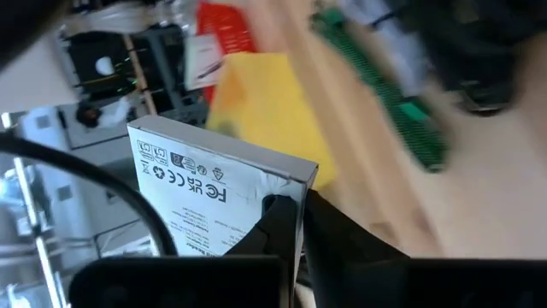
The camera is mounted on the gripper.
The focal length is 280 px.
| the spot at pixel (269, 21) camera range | 34.0 centimetres |
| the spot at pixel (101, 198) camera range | 315.9 centimetres |
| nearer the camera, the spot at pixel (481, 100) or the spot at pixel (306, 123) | the spot at pixel (481, 100) |
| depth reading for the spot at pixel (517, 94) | 14.3 centimetres |
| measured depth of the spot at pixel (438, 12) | 14.2 centimetres |
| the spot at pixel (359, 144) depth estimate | 26.9 centimetres |
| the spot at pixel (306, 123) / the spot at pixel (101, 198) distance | 353.5 centimetres |
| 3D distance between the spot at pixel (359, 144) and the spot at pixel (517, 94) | 13.5 centimetres |
